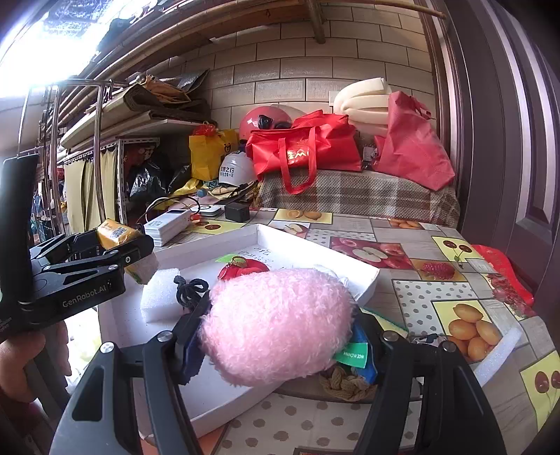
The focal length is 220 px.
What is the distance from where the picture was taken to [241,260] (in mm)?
254

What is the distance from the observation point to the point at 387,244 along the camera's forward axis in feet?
1.41

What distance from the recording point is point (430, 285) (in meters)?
0.28

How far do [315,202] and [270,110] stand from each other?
463 mm

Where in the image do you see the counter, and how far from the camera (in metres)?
(403, 294), 0.268 metres

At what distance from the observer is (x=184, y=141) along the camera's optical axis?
1112 mm

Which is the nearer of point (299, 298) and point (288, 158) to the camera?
point (299, 298)

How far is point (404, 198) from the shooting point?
0.61 meters

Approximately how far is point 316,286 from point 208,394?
139 millimetres

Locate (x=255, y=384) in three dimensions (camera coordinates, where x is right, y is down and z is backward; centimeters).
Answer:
(-0.9, 6.2, -7.5)

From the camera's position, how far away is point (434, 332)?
0.19 metres

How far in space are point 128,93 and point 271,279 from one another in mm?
917

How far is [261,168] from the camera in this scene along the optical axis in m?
0.75

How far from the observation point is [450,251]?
0.37 meters

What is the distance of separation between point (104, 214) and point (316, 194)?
0.91 metres

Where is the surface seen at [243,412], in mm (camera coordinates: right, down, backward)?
(-27, 139, -127)

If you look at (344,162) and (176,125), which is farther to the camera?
(176,125)

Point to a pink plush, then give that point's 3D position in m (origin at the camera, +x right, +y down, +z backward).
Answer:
(277,326), at (0.000, 0.034, -0.078)
